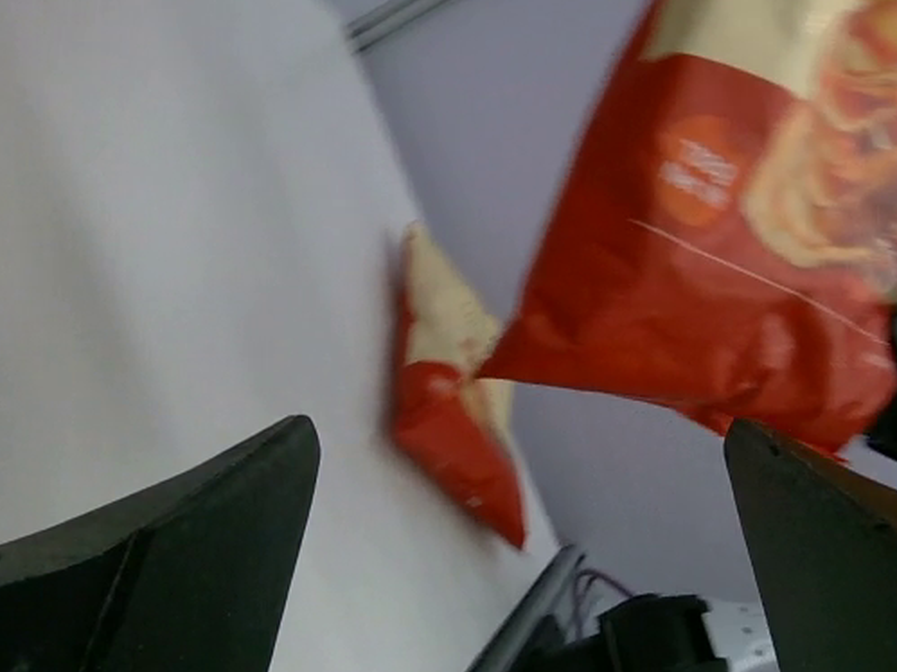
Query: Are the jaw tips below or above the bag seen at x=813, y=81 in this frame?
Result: Below
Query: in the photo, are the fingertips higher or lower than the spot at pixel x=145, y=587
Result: Higher
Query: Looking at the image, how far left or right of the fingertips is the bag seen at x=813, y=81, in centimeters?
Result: Right by 9.1 centimeters
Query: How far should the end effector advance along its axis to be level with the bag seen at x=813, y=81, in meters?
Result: 0.131 meters
